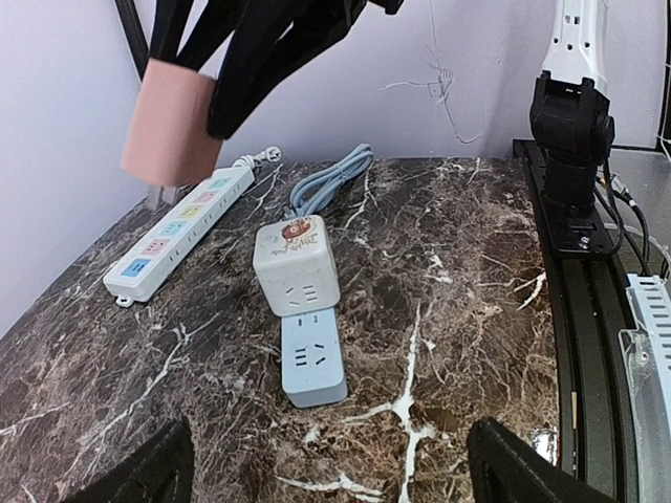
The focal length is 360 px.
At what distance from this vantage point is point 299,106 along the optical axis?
63.9cm

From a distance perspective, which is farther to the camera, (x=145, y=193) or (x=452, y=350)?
(x=145, y=193)

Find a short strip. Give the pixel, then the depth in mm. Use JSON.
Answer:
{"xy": [312, 362], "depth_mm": 249}

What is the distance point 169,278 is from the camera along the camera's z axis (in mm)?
424

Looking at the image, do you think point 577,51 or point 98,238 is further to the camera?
point 98,238

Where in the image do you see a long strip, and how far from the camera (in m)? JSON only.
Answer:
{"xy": [178, 231], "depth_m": 0.457}

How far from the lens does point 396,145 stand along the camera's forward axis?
626 millimetres

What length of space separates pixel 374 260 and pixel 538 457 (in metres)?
0.31

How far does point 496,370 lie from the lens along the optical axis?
235mm

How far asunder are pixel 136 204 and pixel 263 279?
1.784 ft

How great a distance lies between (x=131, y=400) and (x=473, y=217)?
406 mm

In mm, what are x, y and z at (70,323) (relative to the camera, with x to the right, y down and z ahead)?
(-343, 94, 392)

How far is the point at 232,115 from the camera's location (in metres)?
0.12

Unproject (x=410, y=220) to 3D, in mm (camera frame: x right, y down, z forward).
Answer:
(98, -38, 412)

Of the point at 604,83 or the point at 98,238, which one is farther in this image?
the point at 98,238

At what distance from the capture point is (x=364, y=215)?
0.44m

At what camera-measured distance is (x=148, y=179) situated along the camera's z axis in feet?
0.38

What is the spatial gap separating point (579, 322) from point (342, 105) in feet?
1.72

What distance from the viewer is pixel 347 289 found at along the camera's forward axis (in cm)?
34.1
